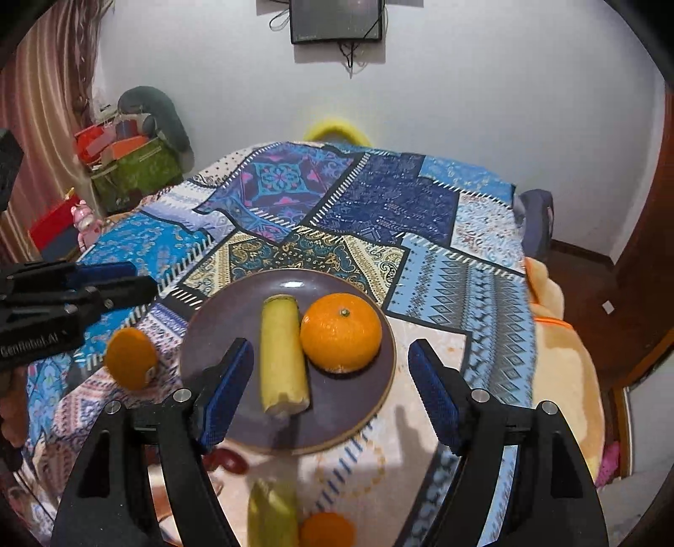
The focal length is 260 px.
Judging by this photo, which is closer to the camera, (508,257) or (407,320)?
(407,320)

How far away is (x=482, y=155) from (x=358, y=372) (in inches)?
50.25

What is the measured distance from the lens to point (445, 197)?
391mm

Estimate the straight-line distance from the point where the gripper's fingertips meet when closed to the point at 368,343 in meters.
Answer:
0.071

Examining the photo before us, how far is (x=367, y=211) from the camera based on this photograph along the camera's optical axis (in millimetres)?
387

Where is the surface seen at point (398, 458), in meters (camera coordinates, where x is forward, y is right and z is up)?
(0.162, 0.054, -0.139)

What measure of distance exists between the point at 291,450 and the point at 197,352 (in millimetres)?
125

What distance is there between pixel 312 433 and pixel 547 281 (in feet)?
1.301

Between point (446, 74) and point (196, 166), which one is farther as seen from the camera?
point (196, 166)

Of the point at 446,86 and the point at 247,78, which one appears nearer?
the point at 446,86

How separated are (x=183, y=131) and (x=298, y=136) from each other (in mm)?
692

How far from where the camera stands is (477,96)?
2.672ft

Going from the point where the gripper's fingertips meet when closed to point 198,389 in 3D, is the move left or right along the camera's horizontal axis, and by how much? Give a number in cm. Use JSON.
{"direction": "left", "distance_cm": 4.6}

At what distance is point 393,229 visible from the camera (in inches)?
13.99

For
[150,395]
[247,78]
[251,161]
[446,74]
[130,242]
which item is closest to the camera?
[150,395]

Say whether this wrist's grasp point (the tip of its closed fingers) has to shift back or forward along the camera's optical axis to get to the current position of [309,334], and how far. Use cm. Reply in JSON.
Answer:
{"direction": "forward", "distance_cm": 7.0}

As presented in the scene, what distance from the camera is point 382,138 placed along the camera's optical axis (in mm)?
1095

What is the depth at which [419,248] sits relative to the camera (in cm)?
33.0

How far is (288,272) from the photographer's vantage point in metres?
0.286

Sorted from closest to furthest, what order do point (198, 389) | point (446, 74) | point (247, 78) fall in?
point (198, 389) < point (446, 74) < point (247, 78)

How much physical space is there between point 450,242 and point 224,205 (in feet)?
1.110

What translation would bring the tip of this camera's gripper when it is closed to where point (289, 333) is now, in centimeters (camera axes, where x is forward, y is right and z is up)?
(8.1, -3.4, -0.8)

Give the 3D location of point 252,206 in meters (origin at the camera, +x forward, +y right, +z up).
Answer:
(0.393, -0.122, 0.115)

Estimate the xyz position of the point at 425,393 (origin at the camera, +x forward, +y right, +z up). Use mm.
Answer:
(88, 37, -44)

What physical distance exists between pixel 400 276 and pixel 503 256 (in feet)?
0.559

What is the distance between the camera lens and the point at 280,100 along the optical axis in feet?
3.405

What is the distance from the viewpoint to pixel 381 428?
0.589ft
